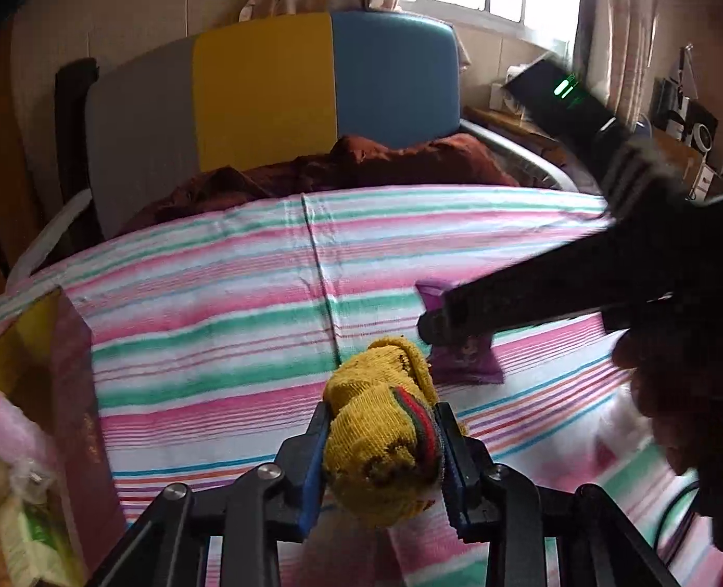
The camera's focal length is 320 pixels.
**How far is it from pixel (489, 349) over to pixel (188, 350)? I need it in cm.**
19.4 centimeters

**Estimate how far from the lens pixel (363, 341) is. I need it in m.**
0.201 meters

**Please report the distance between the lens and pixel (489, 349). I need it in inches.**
6.8 inches

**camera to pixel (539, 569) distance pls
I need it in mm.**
35 millimeters

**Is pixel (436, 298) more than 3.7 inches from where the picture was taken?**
yep

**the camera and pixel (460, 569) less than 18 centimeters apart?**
yep

